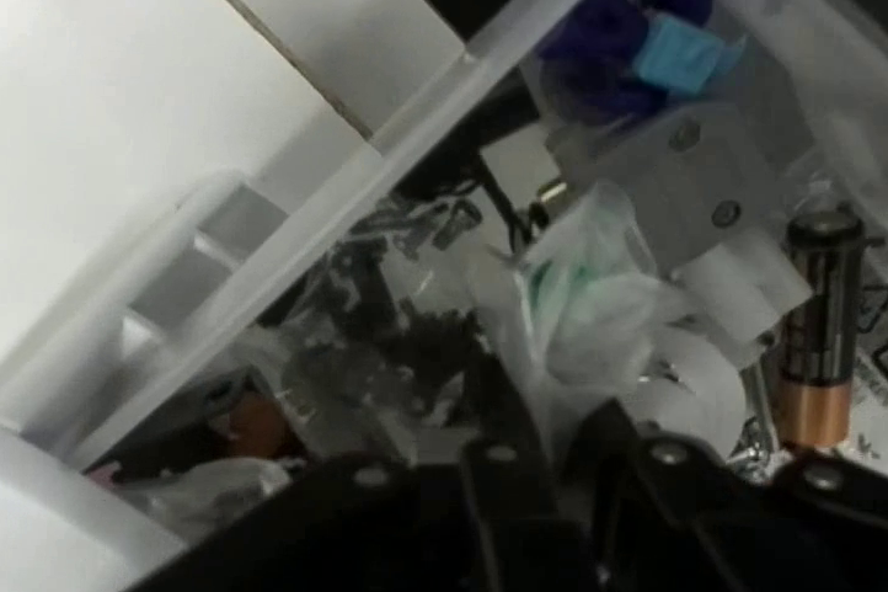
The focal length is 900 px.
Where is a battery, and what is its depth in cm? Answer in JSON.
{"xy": [818, 329], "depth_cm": 17.5}
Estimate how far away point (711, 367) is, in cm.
17.0
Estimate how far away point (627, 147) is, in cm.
17.2
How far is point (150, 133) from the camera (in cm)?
31.2
